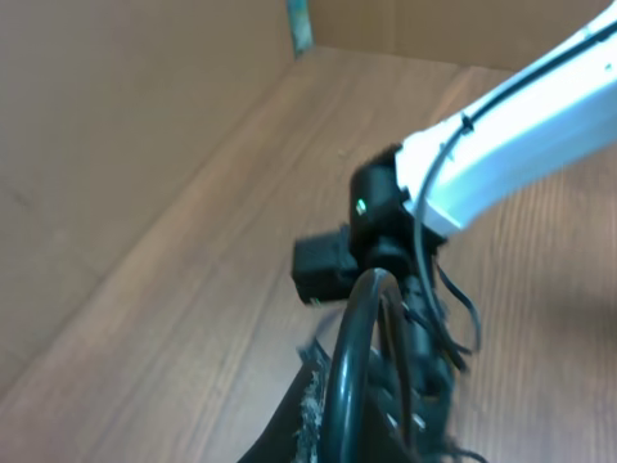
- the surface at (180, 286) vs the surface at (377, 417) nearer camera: surface at (377, 417)
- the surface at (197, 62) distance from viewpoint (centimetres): 73.9
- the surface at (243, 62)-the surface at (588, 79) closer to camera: surface at (588, 79)
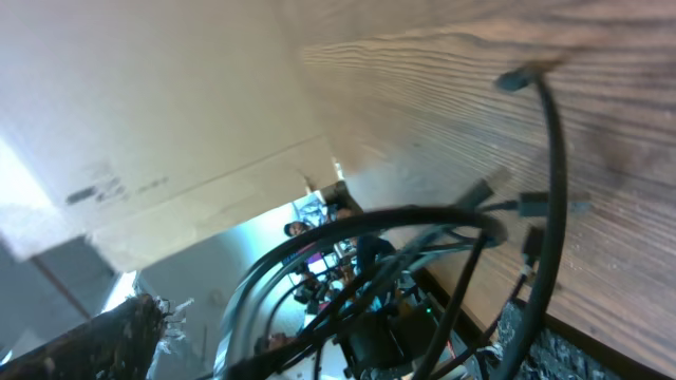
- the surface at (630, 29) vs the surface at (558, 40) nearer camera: surface at (630, 29)
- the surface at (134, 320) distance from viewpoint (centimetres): 7.9
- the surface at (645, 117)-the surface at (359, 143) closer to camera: surface at (645, 117)
